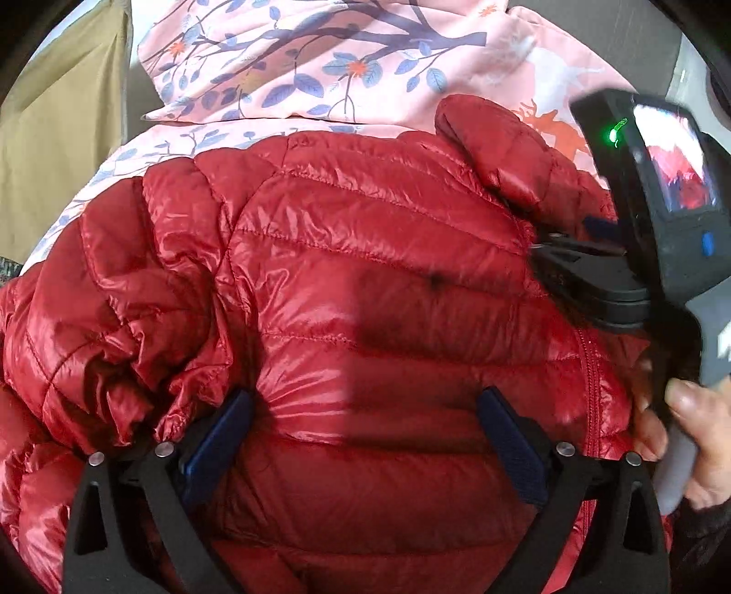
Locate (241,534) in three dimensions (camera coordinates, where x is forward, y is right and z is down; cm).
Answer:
(6.7, -4.4, 7.9)

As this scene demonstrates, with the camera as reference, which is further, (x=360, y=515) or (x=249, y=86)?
(x=249, y=86)

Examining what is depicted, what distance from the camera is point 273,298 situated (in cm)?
10.6

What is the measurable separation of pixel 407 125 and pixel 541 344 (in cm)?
32.5

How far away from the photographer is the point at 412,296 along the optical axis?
12.1 cm

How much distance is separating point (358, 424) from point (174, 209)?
0.424 ft

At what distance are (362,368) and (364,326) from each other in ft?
0.06

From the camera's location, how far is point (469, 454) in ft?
0.31

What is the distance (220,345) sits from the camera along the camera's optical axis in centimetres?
9.3

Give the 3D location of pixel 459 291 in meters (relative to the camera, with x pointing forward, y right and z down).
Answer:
(0.129, 0.045, -0.009)

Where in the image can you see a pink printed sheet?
[319, 60]

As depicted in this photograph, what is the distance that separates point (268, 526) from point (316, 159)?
18.1 centimetres

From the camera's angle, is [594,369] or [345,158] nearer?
[594,369]

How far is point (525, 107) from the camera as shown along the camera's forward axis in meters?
0.28

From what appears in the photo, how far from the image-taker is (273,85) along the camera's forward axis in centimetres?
27.1

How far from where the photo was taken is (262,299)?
0.10 meters

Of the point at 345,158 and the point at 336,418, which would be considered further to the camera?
the point at 345,158

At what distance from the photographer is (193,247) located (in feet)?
0.35

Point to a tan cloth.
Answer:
(55, 136)
